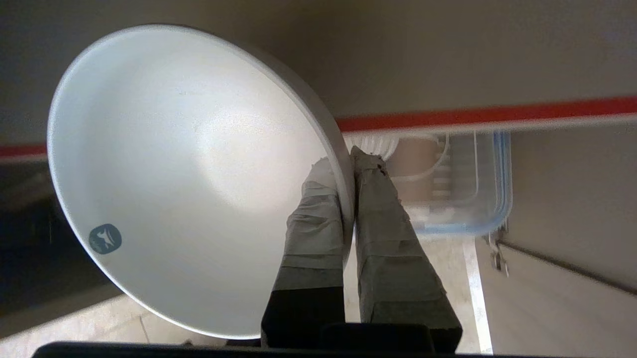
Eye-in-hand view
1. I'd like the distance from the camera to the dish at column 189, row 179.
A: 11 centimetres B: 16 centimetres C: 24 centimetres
B: 16 centimetres
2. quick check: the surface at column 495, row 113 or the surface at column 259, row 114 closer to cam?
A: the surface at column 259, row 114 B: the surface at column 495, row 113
A: the surface at column 259, row 114
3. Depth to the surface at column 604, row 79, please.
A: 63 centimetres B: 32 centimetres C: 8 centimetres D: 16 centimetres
D: 16 centimetres
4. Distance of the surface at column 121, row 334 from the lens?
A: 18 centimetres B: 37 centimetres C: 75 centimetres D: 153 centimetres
C: 75 centimetres
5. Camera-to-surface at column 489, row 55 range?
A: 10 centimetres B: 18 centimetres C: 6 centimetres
B: 18 centimetres
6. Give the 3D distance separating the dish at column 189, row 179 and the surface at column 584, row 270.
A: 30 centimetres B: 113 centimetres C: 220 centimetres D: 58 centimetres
A: 30 centimetres
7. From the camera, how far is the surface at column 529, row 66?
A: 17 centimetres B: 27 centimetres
A: 17 centimetres
